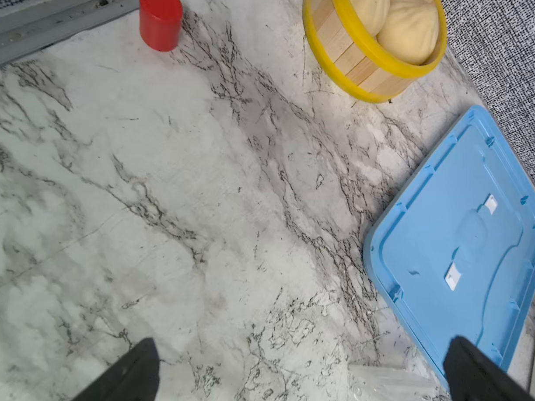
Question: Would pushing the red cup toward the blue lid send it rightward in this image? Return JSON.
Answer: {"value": "yes"}

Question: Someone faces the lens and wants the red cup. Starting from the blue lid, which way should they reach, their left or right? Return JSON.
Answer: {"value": "right"}

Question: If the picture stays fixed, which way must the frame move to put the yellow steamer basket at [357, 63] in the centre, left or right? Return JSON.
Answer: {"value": "right"}

